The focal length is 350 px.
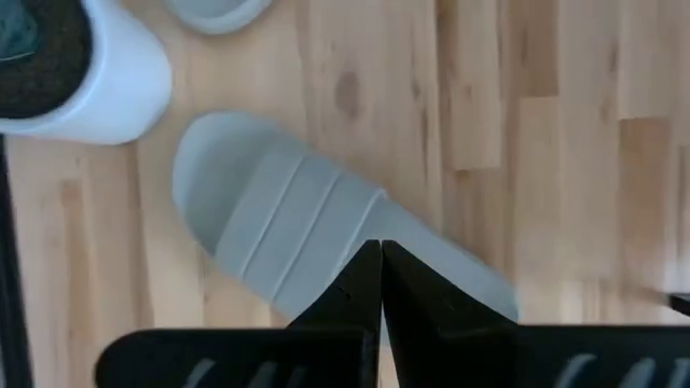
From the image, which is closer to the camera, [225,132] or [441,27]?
[225,132]

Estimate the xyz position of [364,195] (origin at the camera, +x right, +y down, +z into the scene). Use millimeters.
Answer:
(7, 0, 201)

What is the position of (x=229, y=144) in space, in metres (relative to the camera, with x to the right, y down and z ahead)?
(-0.079, -0.032, 0.223)

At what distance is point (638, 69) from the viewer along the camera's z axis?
0.25 meters

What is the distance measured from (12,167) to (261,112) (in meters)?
0.19

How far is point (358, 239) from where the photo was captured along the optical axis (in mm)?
197

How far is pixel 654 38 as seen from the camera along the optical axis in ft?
0.82

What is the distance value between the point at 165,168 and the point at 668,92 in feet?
1.22

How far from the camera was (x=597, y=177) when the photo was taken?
0.26 metres

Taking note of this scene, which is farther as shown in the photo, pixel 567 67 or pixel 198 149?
pixel 567 67

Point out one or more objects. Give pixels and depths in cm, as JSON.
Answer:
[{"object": "white plant pot", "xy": [80, 83], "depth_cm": 17.7}, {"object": "pale slide", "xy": [283, 236], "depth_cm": 20.0}]

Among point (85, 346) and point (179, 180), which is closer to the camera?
point (179, 180)

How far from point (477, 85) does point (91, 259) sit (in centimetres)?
31.2

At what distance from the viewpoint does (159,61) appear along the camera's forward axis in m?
0.23

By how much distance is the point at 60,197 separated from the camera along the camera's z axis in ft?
0.83

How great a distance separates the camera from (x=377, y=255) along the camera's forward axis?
0.09 metres

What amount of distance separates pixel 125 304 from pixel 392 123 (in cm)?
24.2

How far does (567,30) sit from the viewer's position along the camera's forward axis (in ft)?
0.82
